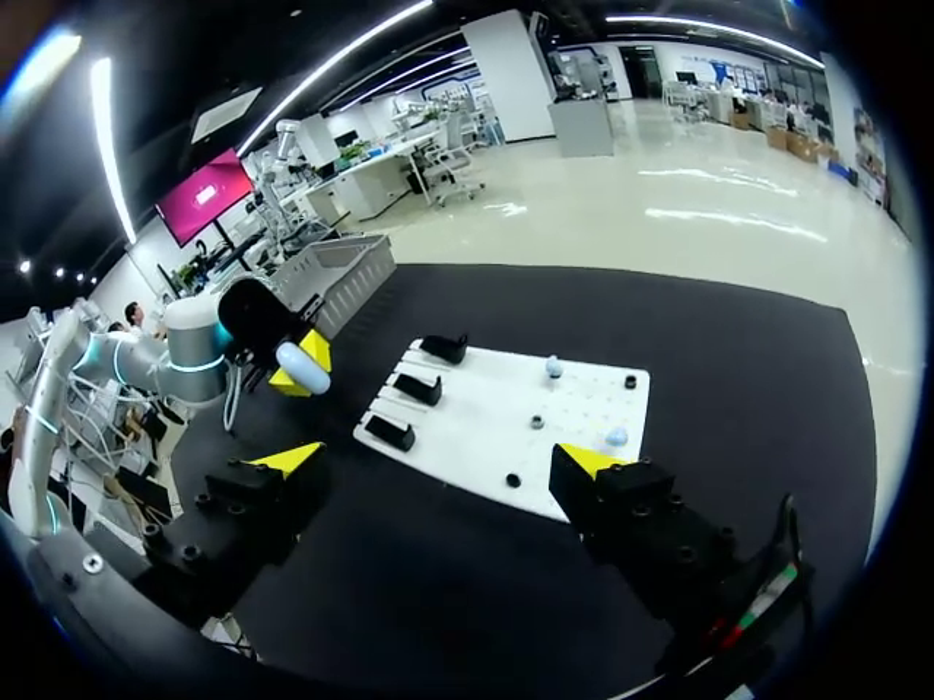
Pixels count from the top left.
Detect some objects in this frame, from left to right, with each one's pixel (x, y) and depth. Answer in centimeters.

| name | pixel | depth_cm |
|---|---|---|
| light blue knob | [292, 359] | 22.6 |
| white desk | [313, 200] | 383.4 |
| gray plastic crate | [345, 273] | 50.2 |
| white desk | [368, 188] | 360.1 |
| black plastic clip | [378, 426] | 30.9 |
| black plastic clip | [404, 382] | 33.9 |
| office chair | [448, 171] | 290.6 |
| black plastic clip | [451, 352] | 35.0 |
| white pegboard | [498, 422] | 29.1 |
| light blue knob | [555, 369] | 27.6 |
| white desk | [583, 129] | 282.3 |
| light blue knob | [616, 438] | 20.3 |

